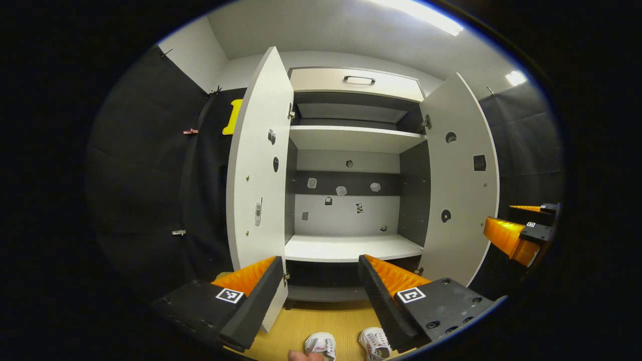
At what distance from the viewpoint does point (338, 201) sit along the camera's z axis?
70.4cm

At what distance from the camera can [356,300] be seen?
38.5 cm

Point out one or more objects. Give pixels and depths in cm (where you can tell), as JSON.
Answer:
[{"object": "shoe cabinet", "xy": [351, 150], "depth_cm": 70.9}, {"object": "wooden floor", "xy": [331, 321]}]

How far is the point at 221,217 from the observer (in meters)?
0.758

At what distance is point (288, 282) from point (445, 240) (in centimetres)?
56.2

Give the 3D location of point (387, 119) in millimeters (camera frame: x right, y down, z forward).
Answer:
(311, -333, 651)

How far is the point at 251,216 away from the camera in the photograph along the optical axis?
0.244 metres

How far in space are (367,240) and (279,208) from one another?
1.349 ft

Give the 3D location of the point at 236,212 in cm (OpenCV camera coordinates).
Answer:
(-11.8, 4.9, 20.0)

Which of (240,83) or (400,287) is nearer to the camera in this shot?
(400,287)

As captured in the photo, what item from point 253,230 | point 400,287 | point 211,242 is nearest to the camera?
point 400,287

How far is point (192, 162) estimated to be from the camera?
76.5 centimetres

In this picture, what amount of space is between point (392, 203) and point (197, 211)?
1081 millimetres

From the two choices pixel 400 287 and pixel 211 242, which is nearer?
pixel 400 287

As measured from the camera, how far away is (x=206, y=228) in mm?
739

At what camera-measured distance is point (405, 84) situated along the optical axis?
0.441 m

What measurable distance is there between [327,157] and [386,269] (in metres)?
0.641

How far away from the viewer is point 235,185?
200 millimetres
